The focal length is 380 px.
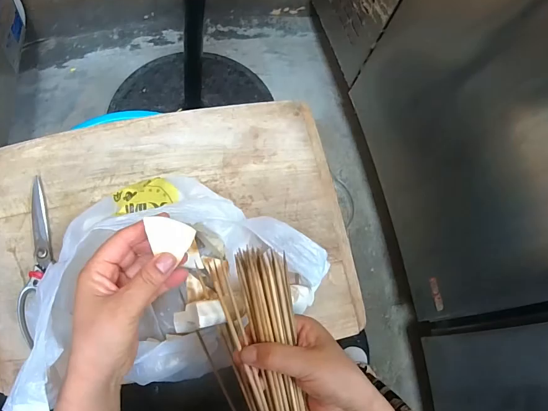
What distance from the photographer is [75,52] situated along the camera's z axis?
91.5 centimetres

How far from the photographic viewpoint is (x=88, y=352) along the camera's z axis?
23.5 cm

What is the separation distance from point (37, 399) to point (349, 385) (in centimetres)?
23.4

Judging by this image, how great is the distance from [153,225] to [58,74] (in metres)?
0.892

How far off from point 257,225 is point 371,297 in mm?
550

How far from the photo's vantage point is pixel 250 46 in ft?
3.477

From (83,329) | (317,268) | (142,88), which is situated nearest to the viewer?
(83,329)

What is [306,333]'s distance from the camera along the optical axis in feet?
0.971

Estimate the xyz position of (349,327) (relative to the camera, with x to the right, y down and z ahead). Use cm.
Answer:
(9.6, 15.2, 45.4)

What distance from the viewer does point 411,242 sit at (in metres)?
0.739

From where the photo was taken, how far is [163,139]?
0.487 m

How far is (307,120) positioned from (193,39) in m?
0.279

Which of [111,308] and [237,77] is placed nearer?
[111,308]

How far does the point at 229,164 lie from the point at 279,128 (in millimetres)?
92

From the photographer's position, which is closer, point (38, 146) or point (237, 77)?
point (38, 146)

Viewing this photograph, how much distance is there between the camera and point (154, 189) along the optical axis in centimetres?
39.0

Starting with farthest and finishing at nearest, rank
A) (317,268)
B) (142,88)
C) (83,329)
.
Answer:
(142,88), (317,268), (83,329)

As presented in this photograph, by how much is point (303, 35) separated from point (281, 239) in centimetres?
90.5

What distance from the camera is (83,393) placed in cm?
22.9

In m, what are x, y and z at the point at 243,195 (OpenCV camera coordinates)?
(-0.038, -0.013, 0.486)

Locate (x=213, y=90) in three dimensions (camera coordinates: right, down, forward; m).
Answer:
(-0.151, -0.294, 0.930)

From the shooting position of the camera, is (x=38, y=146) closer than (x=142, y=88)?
Yes

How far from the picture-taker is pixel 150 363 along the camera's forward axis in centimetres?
35.2
